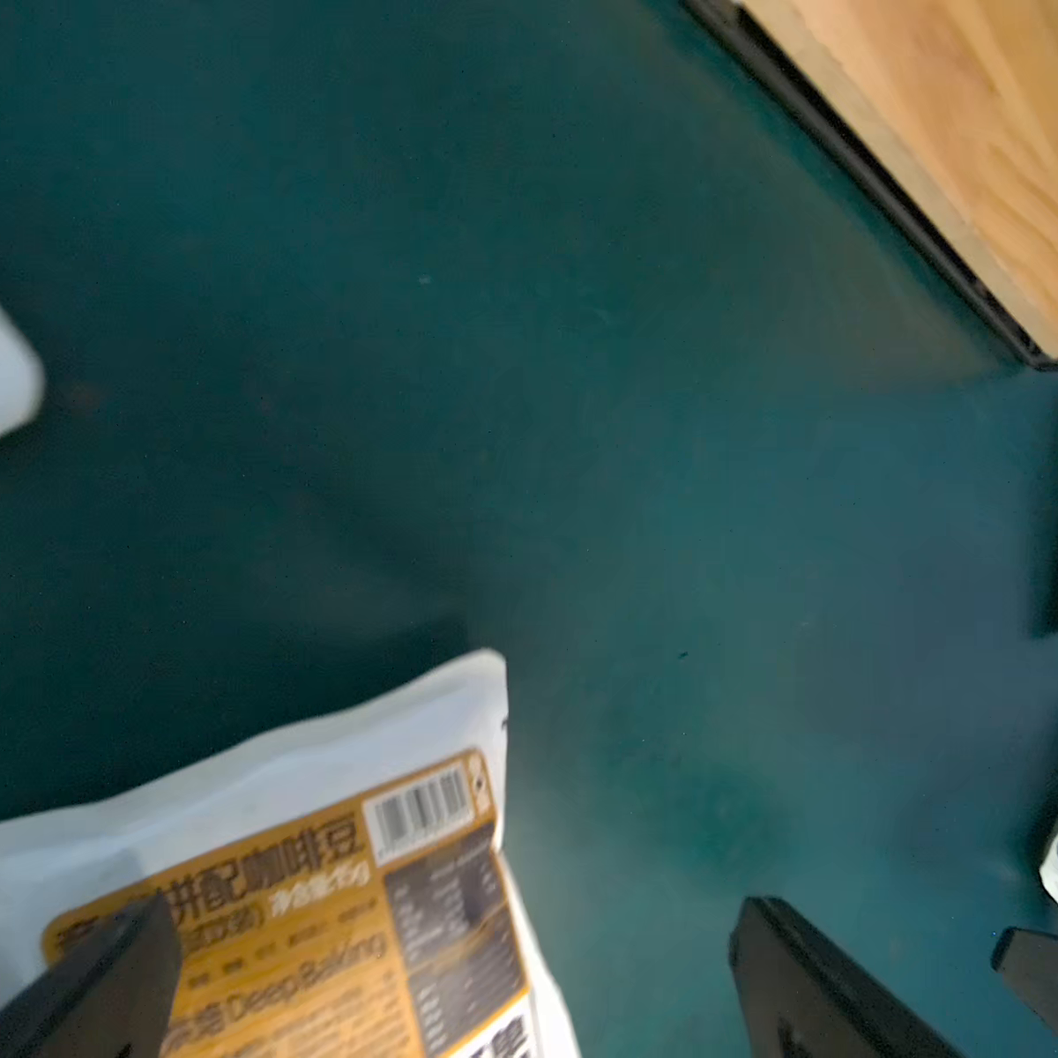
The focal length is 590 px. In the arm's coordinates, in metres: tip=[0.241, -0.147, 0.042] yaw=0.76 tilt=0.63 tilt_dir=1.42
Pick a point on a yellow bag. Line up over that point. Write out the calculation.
Yellow bag: pixel (336, 915)
Where the gripper would land: (405, 835)
Error right in the image ~ -0.014 m
Error up in the image ~ -0.010 m
Image right, in the arm's axes = (cos(yaw), sin(yaw)) = (cos(0.76), sin(0.76)) = (0.725, 0.689)
Image up, in the arm's axes = (-sin(yaw), cos(yaw)) = (-0.689, 0.725)
Move = error right * image right + error up * image up = -0.014 * (0.725, 0.689) + (-0.010) * (-0.689, 0.725) = (-0.003, -0.017) m
New position = tip + move = (0.241, -0.147) + (-0.003, -0.017) = (0.238, -0.164) m
Distance to move = sqrt((-0.003)**2 + (-0.017)**2) = 0.017 m
Lined up already (within 0.02 m)? 0.017 < 0.02, so yes
